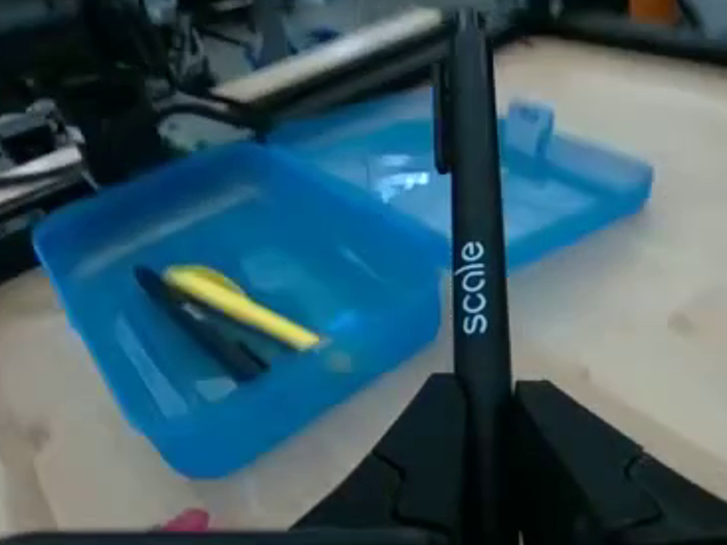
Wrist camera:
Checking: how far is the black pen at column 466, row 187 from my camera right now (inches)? Roughly 4.4 in
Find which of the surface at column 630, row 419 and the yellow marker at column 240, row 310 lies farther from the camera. The yellow marker at column 240, row 310
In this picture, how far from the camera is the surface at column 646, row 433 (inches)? Roughly 8.6 in
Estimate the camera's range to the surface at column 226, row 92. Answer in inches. Roughly 24.0 in
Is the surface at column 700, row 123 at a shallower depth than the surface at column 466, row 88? No
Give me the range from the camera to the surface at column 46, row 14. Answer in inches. Roughly 14.3 in
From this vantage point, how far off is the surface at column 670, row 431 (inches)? Roughly 8.6 in
